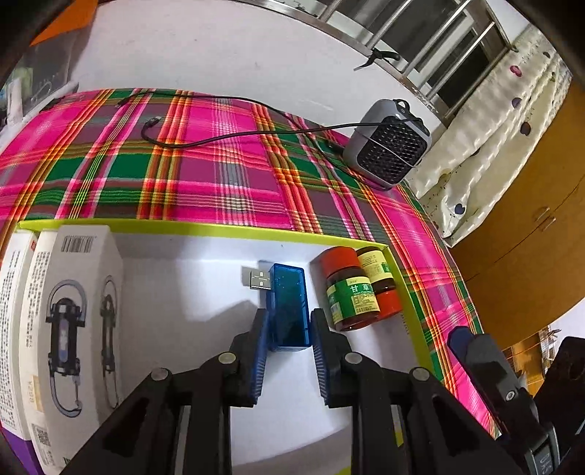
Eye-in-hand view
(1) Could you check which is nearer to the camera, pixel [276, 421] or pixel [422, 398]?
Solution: pixel [422, 398]
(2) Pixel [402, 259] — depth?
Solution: 254 mm
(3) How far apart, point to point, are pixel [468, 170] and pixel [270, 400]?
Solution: 830 mm
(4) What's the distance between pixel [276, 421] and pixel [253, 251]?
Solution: 106 mm
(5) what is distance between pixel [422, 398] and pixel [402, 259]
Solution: 228 mm
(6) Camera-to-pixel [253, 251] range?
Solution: 143 mm
